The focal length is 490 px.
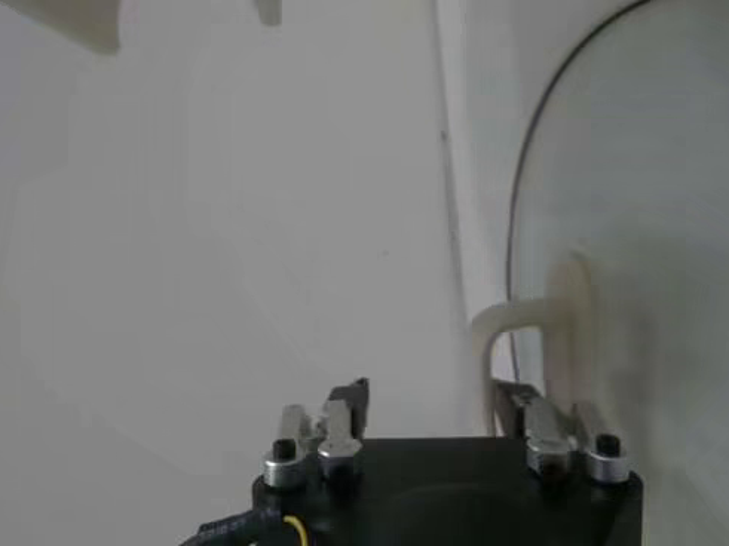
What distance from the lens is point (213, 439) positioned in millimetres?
514

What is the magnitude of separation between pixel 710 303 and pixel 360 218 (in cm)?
35.6

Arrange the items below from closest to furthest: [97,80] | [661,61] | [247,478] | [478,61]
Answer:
[661,61], [478,61], [97,80], [247,478]

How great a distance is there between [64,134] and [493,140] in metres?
0.379

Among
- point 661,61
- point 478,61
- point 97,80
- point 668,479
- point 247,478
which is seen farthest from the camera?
point 247,478

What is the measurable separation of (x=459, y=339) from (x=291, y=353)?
171mm

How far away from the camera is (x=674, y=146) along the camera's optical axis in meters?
0.151

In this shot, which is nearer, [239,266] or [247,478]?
[239,266]

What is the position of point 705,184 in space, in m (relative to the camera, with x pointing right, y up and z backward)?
(0.104, 0.027, -0.140)

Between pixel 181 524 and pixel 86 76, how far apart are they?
45.1 centimetres

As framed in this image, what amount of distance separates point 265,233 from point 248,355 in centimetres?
12.3

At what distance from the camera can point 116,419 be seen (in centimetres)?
50.8

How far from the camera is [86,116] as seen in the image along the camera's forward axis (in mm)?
454

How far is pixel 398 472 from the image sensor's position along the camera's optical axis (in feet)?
0.514

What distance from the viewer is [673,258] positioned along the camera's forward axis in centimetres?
15.9

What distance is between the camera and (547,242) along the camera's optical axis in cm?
26.1

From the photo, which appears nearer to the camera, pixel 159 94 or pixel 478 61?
pixel 478 61

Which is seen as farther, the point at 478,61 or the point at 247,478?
the point at 247,478

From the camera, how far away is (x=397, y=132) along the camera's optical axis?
0.462 metres

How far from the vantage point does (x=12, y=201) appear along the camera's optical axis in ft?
1.529

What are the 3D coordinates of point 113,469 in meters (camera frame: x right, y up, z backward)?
(-0.257, -0.202, -0.518)

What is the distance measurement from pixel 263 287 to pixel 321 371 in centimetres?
10.4

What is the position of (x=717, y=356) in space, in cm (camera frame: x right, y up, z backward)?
(11.1, -2.6, -14.3)
